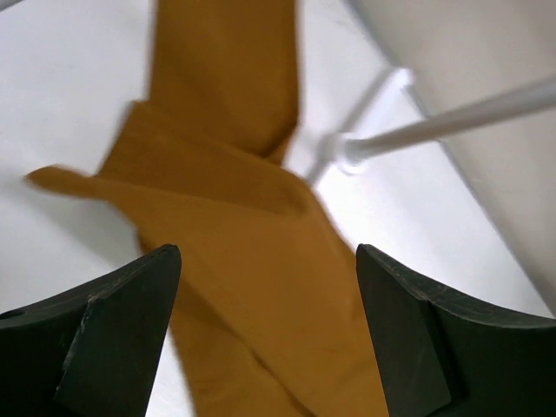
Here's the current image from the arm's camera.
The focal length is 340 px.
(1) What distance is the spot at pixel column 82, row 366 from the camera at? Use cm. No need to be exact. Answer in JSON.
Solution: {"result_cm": 8}
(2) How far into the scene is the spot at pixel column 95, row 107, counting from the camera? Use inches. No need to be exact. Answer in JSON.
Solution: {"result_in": 12}
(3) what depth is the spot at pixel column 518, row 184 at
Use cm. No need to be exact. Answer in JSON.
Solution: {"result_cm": 57}
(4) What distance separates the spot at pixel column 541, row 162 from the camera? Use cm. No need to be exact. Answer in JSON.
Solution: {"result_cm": 52}
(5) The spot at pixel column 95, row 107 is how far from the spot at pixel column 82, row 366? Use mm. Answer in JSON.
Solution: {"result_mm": 286}
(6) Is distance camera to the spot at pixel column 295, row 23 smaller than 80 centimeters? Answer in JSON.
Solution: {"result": true}
